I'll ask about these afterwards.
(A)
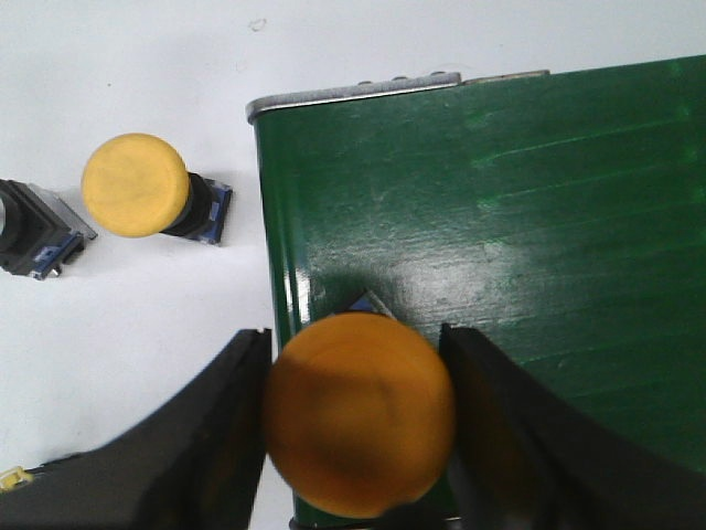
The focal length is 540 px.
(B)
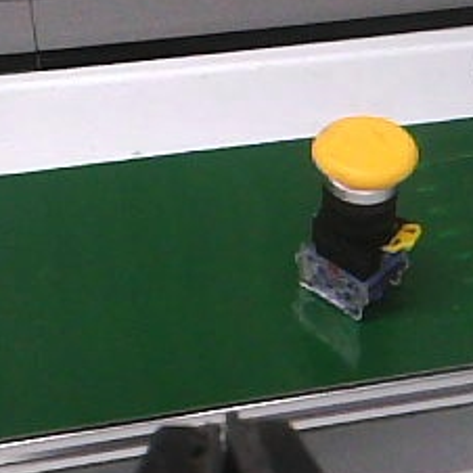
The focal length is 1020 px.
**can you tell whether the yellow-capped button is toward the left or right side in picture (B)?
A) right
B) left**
A) right

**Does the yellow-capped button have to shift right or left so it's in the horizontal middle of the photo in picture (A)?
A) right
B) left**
A) right

